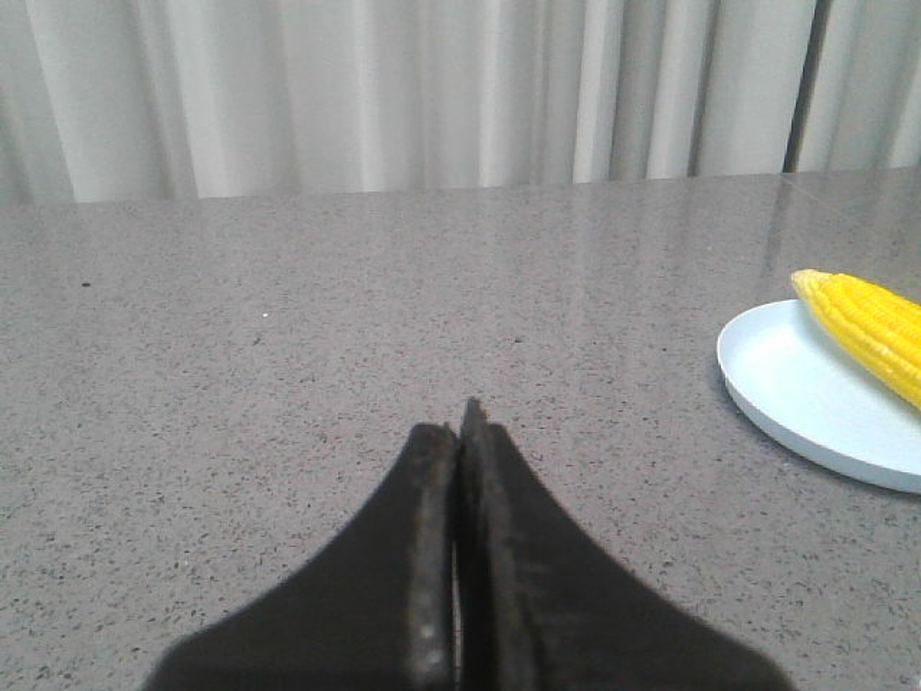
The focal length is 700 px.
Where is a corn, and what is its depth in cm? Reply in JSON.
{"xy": [871, 320], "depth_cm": 42.1}
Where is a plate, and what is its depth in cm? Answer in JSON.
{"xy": [795, 382], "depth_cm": 43.4}
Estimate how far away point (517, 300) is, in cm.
54.3
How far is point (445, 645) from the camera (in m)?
0.064
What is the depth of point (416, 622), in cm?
6.4
